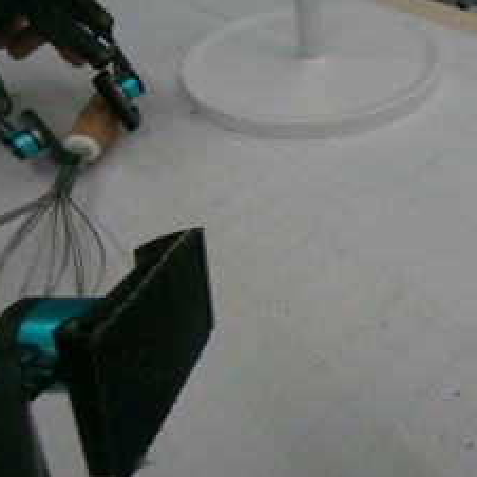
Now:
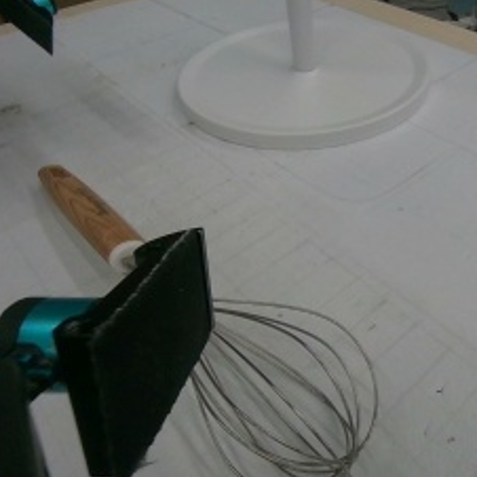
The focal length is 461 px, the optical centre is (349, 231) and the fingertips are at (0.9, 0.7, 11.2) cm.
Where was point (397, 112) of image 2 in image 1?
[409, 100]
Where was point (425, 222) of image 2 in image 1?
[439, 214]
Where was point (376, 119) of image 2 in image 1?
[387, 106]
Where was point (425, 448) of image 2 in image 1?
[441, 455]
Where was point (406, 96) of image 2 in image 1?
[417, 82]
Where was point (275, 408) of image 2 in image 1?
[282, 410]
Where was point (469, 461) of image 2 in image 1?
out of view
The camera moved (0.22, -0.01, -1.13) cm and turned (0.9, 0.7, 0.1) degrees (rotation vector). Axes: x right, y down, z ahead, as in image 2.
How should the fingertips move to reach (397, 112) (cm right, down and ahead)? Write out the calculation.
In image 1: (409, 100)
Lens distortion: small
Corrected for the turn = (409, 100) rotated by (-0.9, -0.7, -0.1) degrees = (403, 108)
Disparity in x = 403 - 397 = 6 px, too small to triangulate
Depth by eye ≈ 32.9 cm
Right of the camera = (x - centre x) · depth / focal length = (397 - 349) · 32.9 / 461 = 3.4 cm
Down from the camera = (y - centre y) · depth / focal length = (112 - 231) · 32.9 / 461 = -8.5 cm
From the fingertips = (right, down, depth) - fingertips = (3.4, -8.5, 32.9) - (0.9, 0.7, 11.2) = (2.5, -9.2, 21.7) cm
If I closed now, would that point be between the fingertips? no
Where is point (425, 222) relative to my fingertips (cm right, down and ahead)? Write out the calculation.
In image 1: (439, 214)
Lens distortion: small
Corrected for the turn = (439, 214) rotated by (-0.9, -0.7, -0.1) degrees = (433, 221)
Disparity in x = 433 - 425 = 8 px, too small to triangulate
Depth by eye ≈ 26.1 cm
Right of the camera = (x - centre x) · depth / focal length = (425 - 349) · 26.1 / 461 = 4.3 cm
Down from the camera = (y - centre y) · depth / focal length = (222 - 231) · 26.1 / 461 = -0.5 cm
From the fingertips = (right, down, depth) - fingertips = (4.3, -0.5, 26.1) - (0.9, 0.7, 11.2) = (3.4, -1.2, 14.9) cm
If I closed now, would that point be between the fingertips? no
